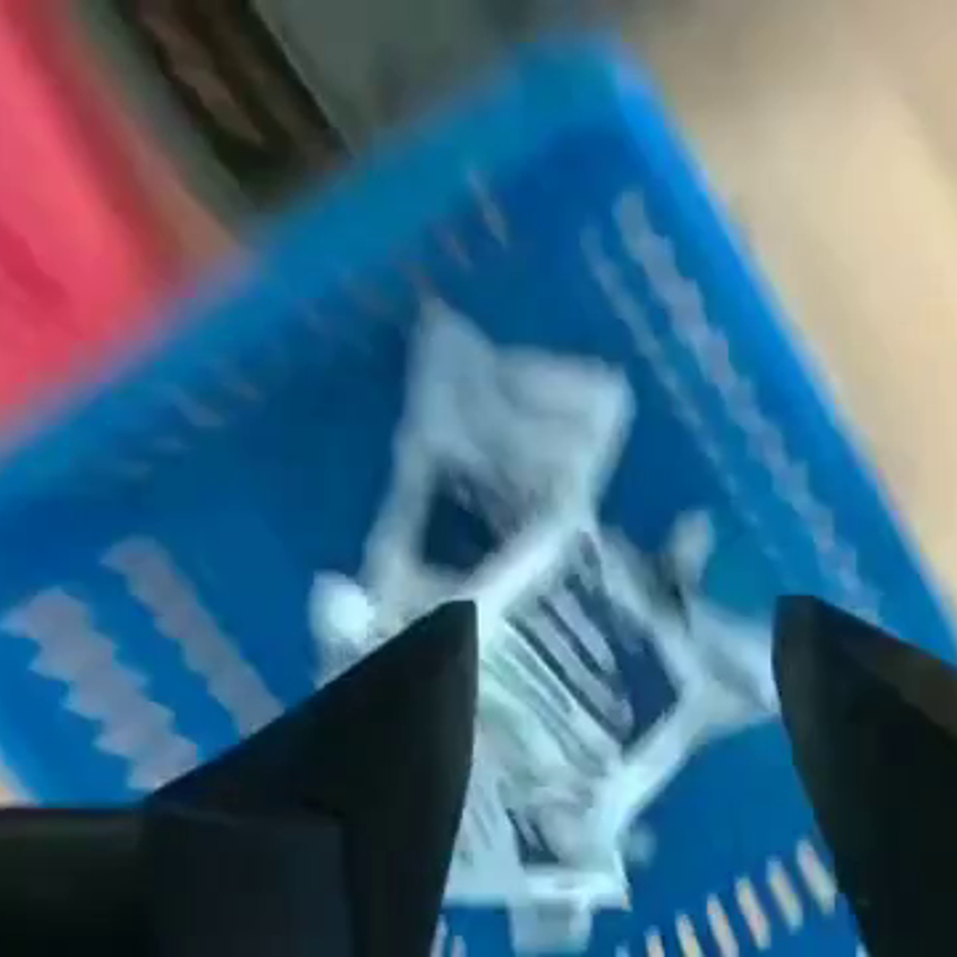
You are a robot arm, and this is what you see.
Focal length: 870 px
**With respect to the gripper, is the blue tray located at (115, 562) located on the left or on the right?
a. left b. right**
a. left

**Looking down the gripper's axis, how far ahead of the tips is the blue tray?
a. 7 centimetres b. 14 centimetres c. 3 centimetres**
c. 3 centimetres

